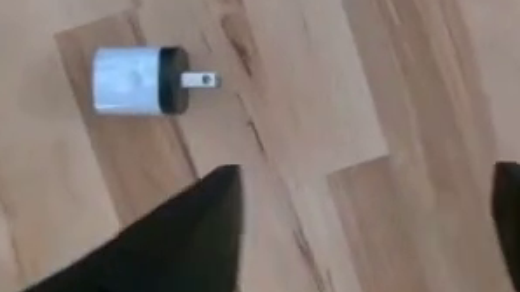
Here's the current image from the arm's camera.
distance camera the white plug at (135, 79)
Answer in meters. roughly 0.234m
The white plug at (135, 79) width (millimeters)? roughly 29mm
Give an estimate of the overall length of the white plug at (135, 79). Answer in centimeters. roughly 5.4cm
